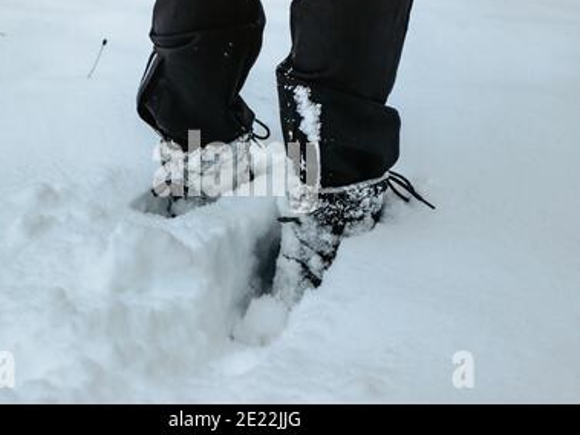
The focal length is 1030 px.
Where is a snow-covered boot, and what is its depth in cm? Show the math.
Location: (329, 232)
Endpoints: (274, 282), (397, 173)
Size in the image = √((397 − 274)² + (282 − 173)²) = 164 px
Real size ≈ 19.0 cm
Depth = focal length × real size ÷ size in the image = 1030 × 19.0 ÷ 164 = 119.3 cm
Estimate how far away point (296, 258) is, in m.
1.20
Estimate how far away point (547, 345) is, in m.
1.05
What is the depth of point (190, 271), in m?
1.17
